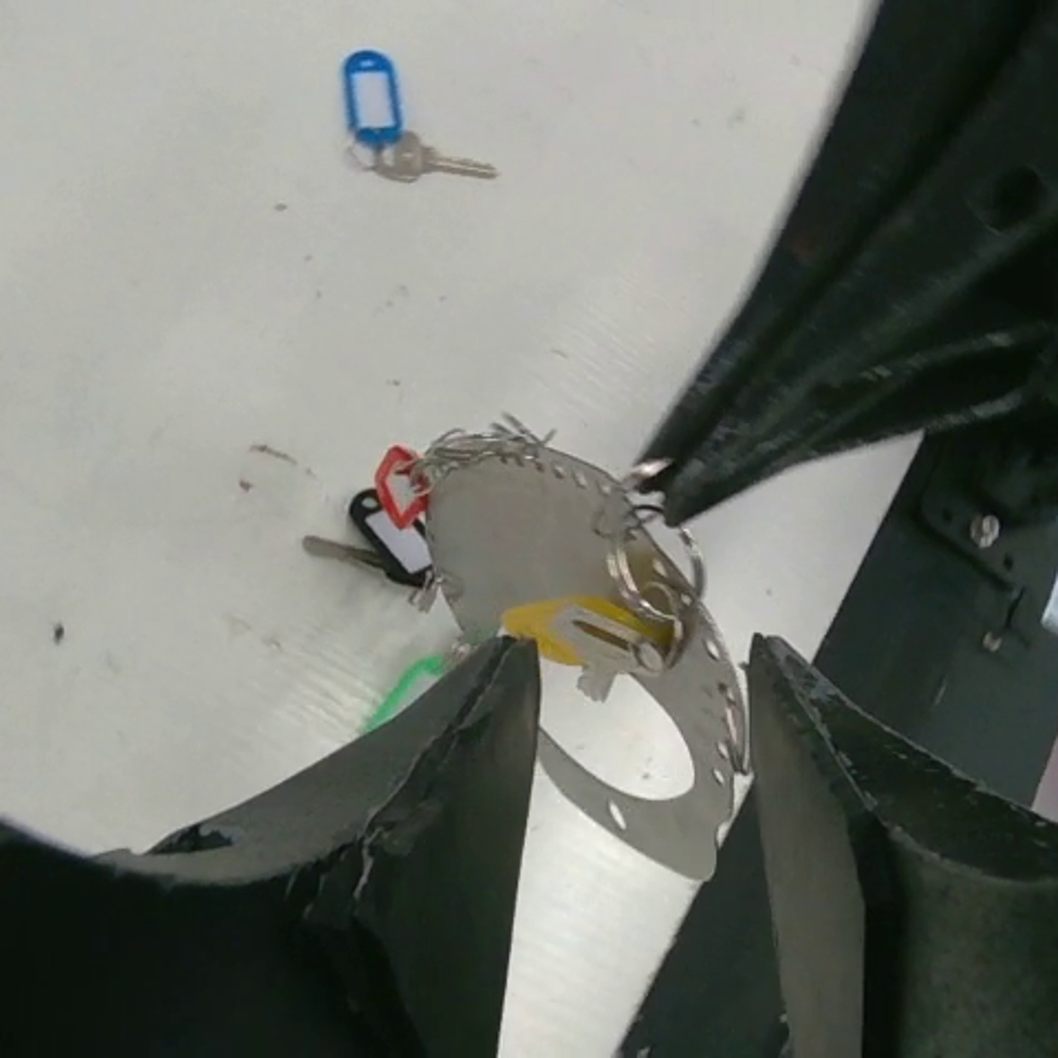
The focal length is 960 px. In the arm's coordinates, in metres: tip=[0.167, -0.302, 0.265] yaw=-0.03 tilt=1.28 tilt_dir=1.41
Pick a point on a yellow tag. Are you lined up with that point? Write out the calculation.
Yellow tag: at (556, 622)
Going straight down, the gripper lands at: (397, 806)
Offset right in the image ≈ 0.006 m
Offset up in the image ≈ 0.023 m
Image right, in the arm's axes = (cos(yaw), sin(yaw)) = (cos(-0.03), sin(-0.03)) = (1.000, -0.030)
Image up, in the arm's axes = (-sin(yaw), cos(yaw)) = (0.030, 1.000)
Move = offset right × image right + offset up × image up = 0.006 × (1.000, -0.030) + 0.023 × (0.030, 1.000) = (0.007, 0.023) m
New position = tip + move = (0.167, -0.302) + (0.007, 0.023) = (0.174, -0.279) m
Distance to move = √(0.007² + 0.023²) = 0.024 m
Lined up (within 0.02 m)? 0.024 ≥ 0.02, so no
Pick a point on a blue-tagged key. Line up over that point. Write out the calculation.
Blue-tagged key: at (373, 109)
Going straight down, the gripper lands at: (397, 806)
Offset right in the image ≈ -0.044 m
Offset up in the image ≈ 0.294 m
Image right, in the arm's axes = (cos(yaw), sin(yaw)) = (cos(-0.03), sin(-0.03)) = (1.000, -0.030)
Image up, in the arm's axes = (-sin(yaw), cos(yaw)) = (0.030, 1.000)
Move = offset right × image right + offset up × image up = -0.044 × (1.000, -0.030) + 0.294 × (0.030, 1.000) = (-0.035, 0.295) m
New position = tip + move = (0.167, -0.302) + (-0.035, 0.295) = (0.132, -0.007) m
Distance to move = √((-0.035)² + 0.295²) = 0.297 m
Lined up before the move (within 0.02 m)? 0.297 ≥ 0.02, so no
